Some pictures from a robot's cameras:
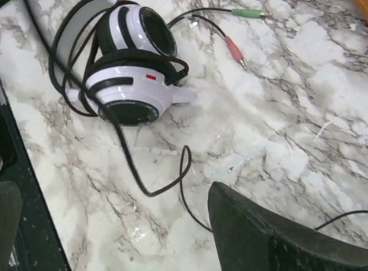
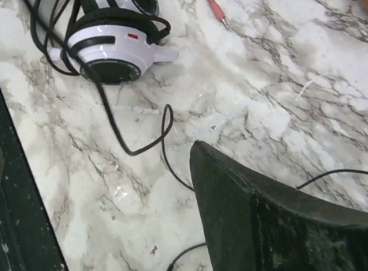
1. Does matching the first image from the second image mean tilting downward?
no
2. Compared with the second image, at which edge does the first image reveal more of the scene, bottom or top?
top
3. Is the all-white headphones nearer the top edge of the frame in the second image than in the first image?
yes
